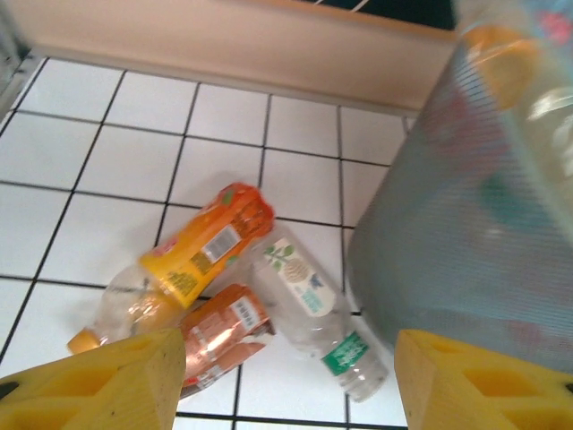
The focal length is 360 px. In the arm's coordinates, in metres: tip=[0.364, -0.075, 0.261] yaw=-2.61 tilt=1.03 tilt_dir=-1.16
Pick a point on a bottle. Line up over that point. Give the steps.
Bottle: at (307, 306)
Going straight down, the gripper lands at: (233, 407)
Offset right in the picture ≈ 0.052 m
Offset up in the picture ≈ 0.073 m
Picture right, in the arm's axes = (cos(yaw), sin(yaw)) = (cos(-2.61), sin(-2.61)) = (-0.862, -0.507)
Picture up, in the arm's axes = (-sin(yaw), cos(yaw)) = (0.507, -0.862)
Move = offset right × picture right + offset up × picture up = 0.052 × (-0.862, -0.507) + 0.073 × (0.507, -0.862) = (-0.008, -0.089) m
Goal = tip + move = (0.364, -0.075) + (-0.008, -0.089) = (0.356, -0.164) m
Length of the move = √((-0.008)² + (-0.089)²) = 0.089 m
Already lined up (within 0.02 m)? 0.089 ≥ 0.02, so no
